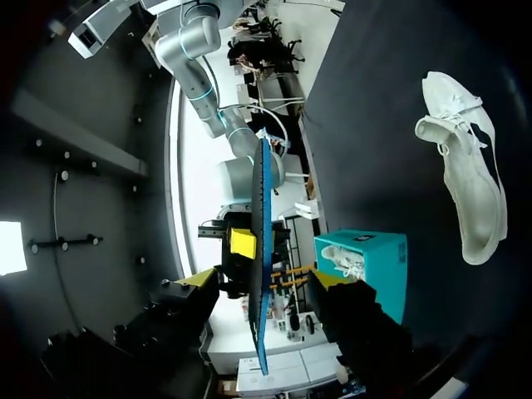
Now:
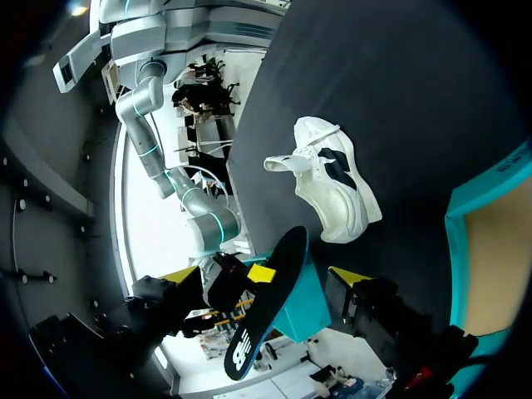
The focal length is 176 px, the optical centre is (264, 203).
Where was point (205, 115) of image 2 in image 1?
[267, 72]
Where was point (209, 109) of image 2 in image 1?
[270, 65]
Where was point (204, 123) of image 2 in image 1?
[265, 80]
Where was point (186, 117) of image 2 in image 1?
[245, 75]
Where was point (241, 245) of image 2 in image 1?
[301, 208]
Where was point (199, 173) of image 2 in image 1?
[263, 130]
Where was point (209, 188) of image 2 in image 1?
[272, 146]
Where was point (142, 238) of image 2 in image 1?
[198, 195]
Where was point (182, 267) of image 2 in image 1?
hidden
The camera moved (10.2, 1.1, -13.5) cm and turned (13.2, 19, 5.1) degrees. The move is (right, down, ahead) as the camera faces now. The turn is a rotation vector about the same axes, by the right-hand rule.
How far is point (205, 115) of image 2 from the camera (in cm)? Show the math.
In image 1: (267, 72)
Lens distortion: too large to triangulate
Depth by eye ~ 314.0 cm
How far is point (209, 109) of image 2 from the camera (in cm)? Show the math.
In image 1: (270, 65)
Lens distortion: too large to triangulate
Depth by eye ~ 294.4 cm
